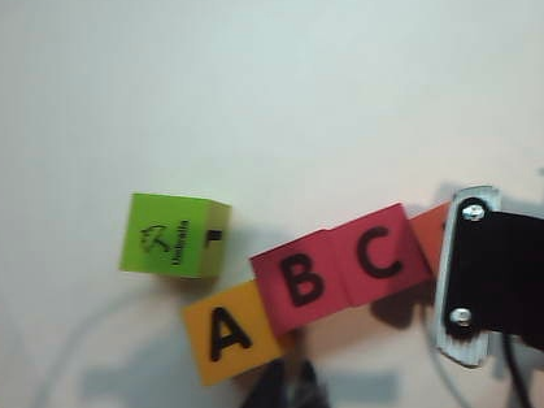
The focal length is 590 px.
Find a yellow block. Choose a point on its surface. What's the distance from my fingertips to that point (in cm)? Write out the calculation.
Where the fingertips would meet: pixel (289, 384), depth: about 9.5 cm
Yellow block: pixel (234, 341), depth: about 36.0 cm
Ahead = object depth - fingertip depth = 36.0 - 9.5 = 26.5 cm
Right of the fingertips: about -6.0 cm
Down from the fingertips: about 7.9 cm
Straight-line distance = sqrt(ahead^2 + right^2 + down^2) = sqrt(26.5^2 + (-6.0)^2 + 7.9^2) = 28.3 cm
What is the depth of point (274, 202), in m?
0.43
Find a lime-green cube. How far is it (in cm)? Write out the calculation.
Pixel: (175, 234)
Edges: (127, 230), (225, 241)
Size in pixels = sqrt((225 - 127)^2 + (241 - 230)^2) = 99 px
Actual size: about 6.6 cm
Depth = focal length * actual size / size in pixels = 590 * 6.6 / 99 = 39.3 cm
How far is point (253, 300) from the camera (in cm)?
36.3
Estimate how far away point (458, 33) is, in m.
0.43
